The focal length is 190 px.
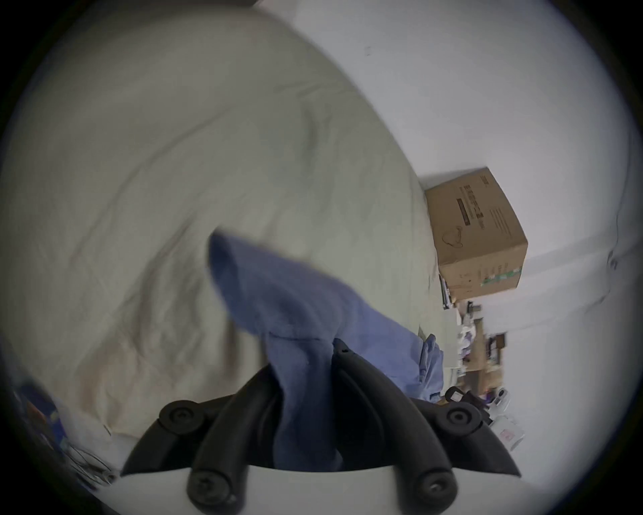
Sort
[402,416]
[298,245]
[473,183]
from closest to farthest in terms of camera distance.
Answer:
[402,416]
[298,245]
[473,183]

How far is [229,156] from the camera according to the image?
170mm

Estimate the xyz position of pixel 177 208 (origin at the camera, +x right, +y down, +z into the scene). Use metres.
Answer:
(-0.120, -0.041, 0.125)

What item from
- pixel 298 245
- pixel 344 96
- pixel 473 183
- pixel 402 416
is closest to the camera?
pixel 402 416

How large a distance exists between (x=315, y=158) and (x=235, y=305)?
253mm

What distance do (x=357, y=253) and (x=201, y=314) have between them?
242mm

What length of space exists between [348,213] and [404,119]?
35.04 inches

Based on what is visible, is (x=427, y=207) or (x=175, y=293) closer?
(x=175, y=293)

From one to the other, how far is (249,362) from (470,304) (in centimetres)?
193.2

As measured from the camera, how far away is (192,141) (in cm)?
13.8

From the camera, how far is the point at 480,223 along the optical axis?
0.740 m

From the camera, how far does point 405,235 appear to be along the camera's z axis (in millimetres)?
515

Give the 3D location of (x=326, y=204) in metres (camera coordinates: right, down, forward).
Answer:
(0.007, -0.080, 0.275)

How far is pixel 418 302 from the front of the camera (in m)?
0.484

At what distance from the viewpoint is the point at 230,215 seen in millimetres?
164

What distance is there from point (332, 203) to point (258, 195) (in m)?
0.129

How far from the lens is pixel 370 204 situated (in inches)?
15.28

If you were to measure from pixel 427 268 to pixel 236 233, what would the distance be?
2.208 feet

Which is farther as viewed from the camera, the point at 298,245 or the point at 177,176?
the point at 298,245

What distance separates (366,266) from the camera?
1.041 ft

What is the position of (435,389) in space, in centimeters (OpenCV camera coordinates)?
(31.9, 36.8, 38.7)

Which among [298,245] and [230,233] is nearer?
[230,233]

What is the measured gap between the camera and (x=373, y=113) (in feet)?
2.340
